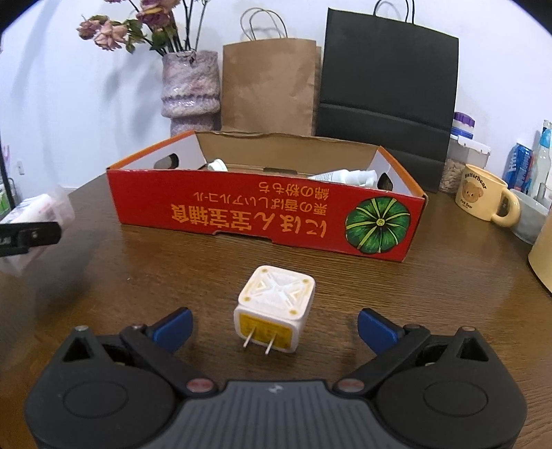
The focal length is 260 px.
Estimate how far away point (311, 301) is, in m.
0.153
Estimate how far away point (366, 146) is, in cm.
37.8
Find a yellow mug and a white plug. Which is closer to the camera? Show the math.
Yellow mug: pixel (481, 197), depth ≈ 33.1 cm
White plug: pixel (274, 309), depth ≈ 13.8 cm
Depths: 13.8 < 33.1
Closer: white plug
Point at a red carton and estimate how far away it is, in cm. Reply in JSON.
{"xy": [269, 218], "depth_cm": 23.0}
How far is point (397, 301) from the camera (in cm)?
19.1
